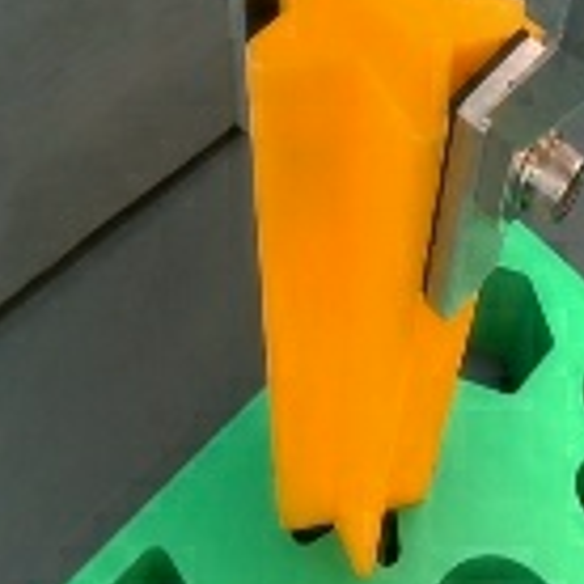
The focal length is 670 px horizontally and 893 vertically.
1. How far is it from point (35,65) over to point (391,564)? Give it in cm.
Looks like 25.6 cm.
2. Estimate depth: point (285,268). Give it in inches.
5.8 in.
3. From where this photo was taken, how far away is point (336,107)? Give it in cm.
About 12.2 cm.
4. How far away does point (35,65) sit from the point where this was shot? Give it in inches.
13.6 in from the camera.
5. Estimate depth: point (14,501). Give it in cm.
Around 29.6 cm.
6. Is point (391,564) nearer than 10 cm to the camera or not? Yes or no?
no
